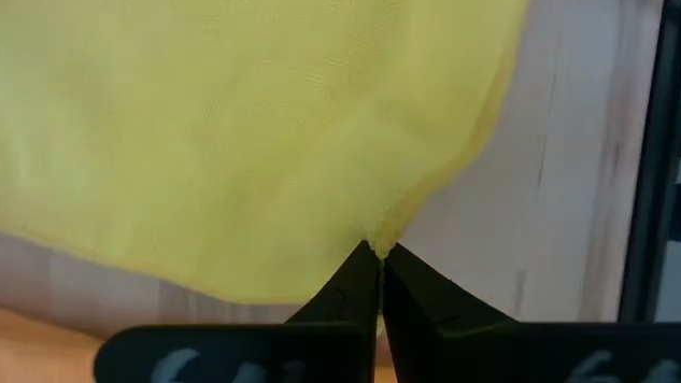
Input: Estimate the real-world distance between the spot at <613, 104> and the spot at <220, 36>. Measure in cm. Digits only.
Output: 18.6
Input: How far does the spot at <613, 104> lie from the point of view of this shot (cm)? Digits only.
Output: 16.8
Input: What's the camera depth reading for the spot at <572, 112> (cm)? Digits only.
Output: 16.7
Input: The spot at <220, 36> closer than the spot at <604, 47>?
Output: Yes.
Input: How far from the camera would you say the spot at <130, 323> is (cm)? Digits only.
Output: 15.5
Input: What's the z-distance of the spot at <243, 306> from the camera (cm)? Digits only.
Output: 15.8
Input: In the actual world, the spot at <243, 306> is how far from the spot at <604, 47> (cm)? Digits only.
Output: 20.9
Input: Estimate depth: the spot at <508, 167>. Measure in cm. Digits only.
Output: 16.7
